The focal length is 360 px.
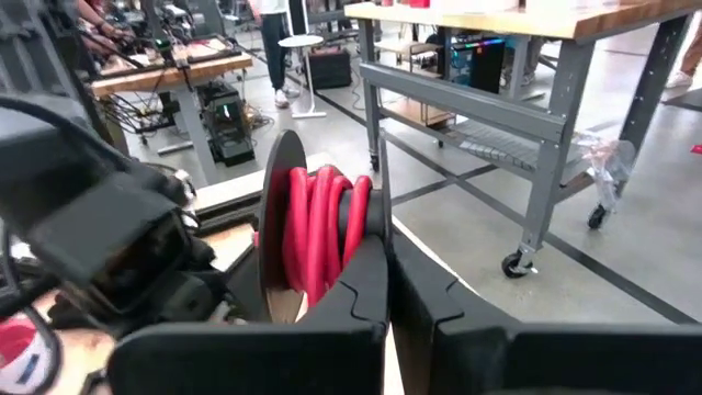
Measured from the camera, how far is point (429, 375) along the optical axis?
6.5 centimetres

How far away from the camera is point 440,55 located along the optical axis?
1.930 metres

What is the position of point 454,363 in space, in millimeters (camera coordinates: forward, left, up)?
(53, -16, -26)

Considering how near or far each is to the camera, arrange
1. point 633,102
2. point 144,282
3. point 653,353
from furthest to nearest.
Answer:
point 633,102 > point 144,282 > point 653,353

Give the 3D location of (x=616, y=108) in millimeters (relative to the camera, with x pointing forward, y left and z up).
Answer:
(2870, -2197, 710)

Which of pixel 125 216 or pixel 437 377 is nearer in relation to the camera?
pixel 437 377

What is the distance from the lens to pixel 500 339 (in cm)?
4.0

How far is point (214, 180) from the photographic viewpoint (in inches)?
90.34

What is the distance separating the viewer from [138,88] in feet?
5.939

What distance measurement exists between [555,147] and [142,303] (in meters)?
1.288

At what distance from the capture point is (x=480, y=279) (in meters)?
1.505

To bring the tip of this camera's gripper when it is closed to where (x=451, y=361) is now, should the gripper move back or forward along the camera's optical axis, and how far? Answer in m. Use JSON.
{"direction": "back", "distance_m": 0.054}

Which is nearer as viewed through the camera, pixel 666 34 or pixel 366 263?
pixel 366 263

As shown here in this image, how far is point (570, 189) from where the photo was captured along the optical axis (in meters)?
1.338

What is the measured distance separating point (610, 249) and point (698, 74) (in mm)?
3024

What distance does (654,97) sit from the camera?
54.60 inches

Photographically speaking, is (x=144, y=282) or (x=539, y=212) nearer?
(x=144, y=282)

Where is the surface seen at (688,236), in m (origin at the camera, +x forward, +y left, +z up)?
(1.602, -1.552, -0.192)

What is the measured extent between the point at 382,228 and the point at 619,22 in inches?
50.57

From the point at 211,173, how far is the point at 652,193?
8.383 feet

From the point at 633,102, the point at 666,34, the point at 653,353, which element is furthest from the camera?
the point at 633,102

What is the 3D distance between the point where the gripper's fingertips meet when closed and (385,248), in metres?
0.016

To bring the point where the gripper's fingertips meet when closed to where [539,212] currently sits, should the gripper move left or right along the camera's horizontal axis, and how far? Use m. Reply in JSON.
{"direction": "right", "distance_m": 0.705}

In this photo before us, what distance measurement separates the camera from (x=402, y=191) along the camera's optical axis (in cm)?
218.7

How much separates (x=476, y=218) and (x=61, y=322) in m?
1.749

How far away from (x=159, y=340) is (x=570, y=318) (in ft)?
5.186

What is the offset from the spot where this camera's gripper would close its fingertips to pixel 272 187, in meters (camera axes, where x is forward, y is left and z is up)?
(0.003, 0.035, 0.021)
